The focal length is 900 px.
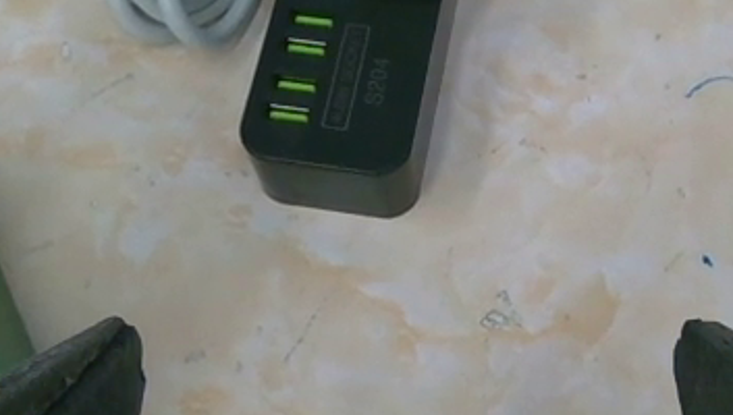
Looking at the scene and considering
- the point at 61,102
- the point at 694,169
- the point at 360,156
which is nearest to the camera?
the point at 360,156

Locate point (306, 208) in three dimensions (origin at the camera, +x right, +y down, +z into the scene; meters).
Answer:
(-0.017, 0.000, 0.274)

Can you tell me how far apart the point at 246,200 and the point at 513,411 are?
0.102 m

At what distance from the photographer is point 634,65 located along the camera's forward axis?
279 millimetres

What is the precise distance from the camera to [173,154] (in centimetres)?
28.6

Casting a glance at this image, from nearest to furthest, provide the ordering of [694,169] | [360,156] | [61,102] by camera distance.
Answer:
[360,156] < [694,169] < [61,102]

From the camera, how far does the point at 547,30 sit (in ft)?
0.944

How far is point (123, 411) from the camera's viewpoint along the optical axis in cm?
14.2

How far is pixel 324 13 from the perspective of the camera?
263mm

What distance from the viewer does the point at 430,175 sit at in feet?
0.897

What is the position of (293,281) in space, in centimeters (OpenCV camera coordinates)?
(-2.1, 2.2, 26.6)

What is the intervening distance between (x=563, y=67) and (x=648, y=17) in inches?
1.33

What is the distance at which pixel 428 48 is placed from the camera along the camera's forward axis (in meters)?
0.254

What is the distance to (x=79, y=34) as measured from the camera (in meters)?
0.307

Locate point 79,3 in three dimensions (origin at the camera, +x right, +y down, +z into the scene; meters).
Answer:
(-0.096, -0.069, 0.312)

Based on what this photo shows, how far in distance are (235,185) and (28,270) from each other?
0.066 metres

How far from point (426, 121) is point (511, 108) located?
0.105 ft

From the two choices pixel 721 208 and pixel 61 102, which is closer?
pixel 721 208

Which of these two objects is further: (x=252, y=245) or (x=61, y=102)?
(x=61, y=102)

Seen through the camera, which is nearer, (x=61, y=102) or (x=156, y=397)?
(x=156, y=397)

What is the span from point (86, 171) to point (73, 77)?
35mm

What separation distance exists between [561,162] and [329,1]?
0.084 m

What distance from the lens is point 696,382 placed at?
13.4 centimetres
